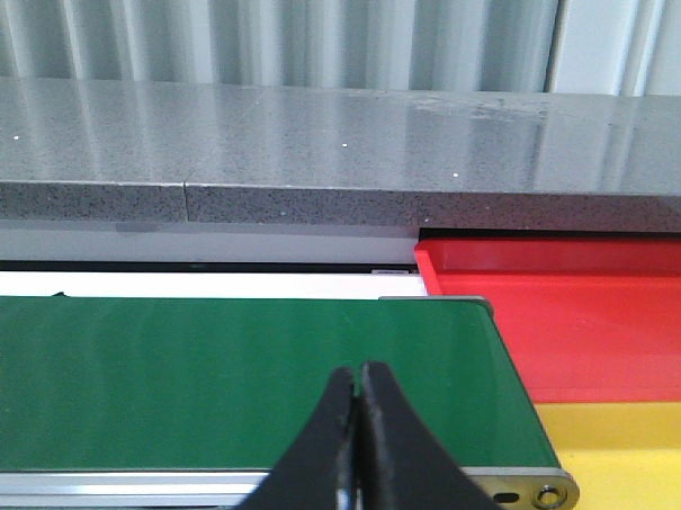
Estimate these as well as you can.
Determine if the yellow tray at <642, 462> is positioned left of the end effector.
no
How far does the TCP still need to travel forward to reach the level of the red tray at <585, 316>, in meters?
0.34 m
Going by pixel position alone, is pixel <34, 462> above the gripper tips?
no
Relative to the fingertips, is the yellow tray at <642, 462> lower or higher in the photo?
lower
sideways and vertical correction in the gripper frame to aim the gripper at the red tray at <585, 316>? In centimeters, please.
20 cm to the right, 15 cm down
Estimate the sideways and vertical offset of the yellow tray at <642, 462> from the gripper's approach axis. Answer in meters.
0.17 m to the right, 0.17 m down
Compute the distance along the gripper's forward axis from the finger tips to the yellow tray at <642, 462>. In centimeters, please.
18 cm
